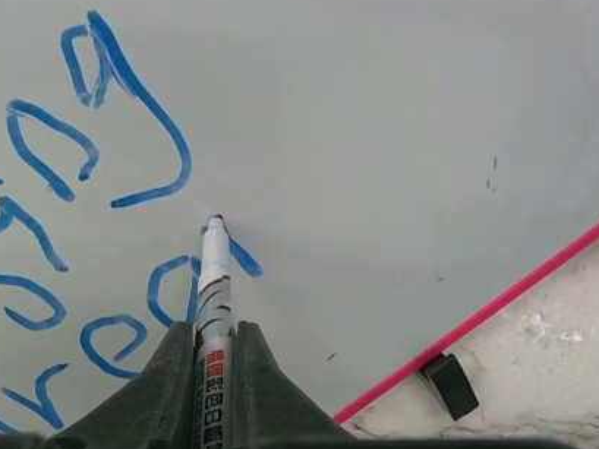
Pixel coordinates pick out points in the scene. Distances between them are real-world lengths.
Question: Straight-line distance, the spot at (x=548, y=76) to the spot at (x=525, y=373)? No need to be exact. Answer in a sentence.
Answer: The distance of the spot at (x=548, y=76) from the spot at (x=525, y=373) is about 5 inches.

Question: Straight-line distance, the spot at (x=120, y=152) to the spot at (x=476, y=106)? No need to be exact. Answer in a sentence.
Answer: The distance of the spot at (x=120, y=152) from the spot at (x=476, y=106) is about 5 inches.

Question: Straight-line distance, the spot at (x=94, y=315) to the spot at (x=463, y=316)? No need to be exact. Answer in a sentence.
Answer: The distance of the spot at (x=94, y=315) from the spot at (x=463, y=316) is about 6 inches.

Question: Give me the depth of the spot at (x=476, y=106). No need to be exact. Answer in a sentence.
Answer: The distance from the camera to the spot at (x=476, y=106) comes out to 8 inches.

Question: How far from the camera would you say the spot at (x=94, y=315) is? No need to be exact. Answer in a sentence.
Answer: The spot at (x=94, y=315) is at a depth of 7 inches.

Question: What's the z-distance of the spot at (x=273, y=258) from the camera? No need to be exact. Answer in a sentence.
Answer: Seen from the camera, the spot at (x=273, y=258) lies at a depth of 8 inches.

Question: Estimate depth: the spot at (x=463, y=316). No need to be exact. Answer in a sentence.
Answer: The scene depth at the spot at (x=463, y=316) is 10 inches.

Question: The spot at (x=120, y=152) — depth? No need to be exact. Answer in a sentence.
Answer: The distance from the camera to the spot at (x=120, y=152) is 7 inches.

